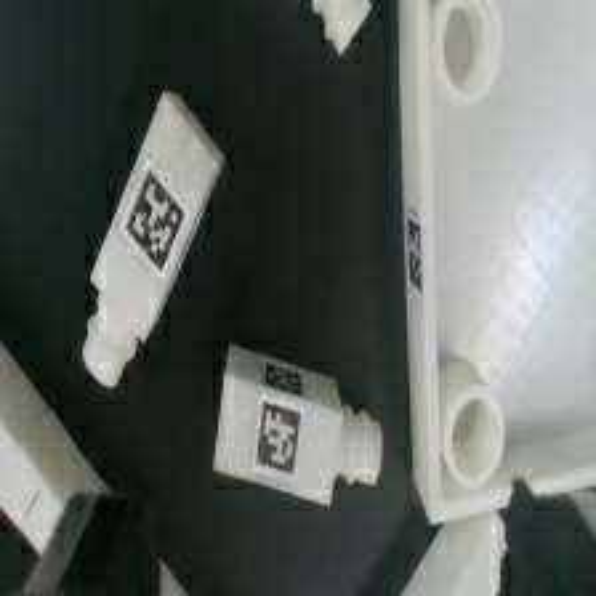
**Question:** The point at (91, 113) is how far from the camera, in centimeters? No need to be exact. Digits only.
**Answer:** 22

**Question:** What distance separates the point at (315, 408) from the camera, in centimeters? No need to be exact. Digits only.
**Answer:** 22

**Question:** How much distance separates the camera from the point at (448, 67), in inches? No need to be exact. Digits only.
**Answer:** 8

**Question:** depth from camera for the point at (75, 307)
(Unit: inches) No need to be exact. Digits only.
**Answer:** 9

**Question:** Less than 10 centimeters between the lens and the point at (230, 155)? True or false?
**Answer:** False

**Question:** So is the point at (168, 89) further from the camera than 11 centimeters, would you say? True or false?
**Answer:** True

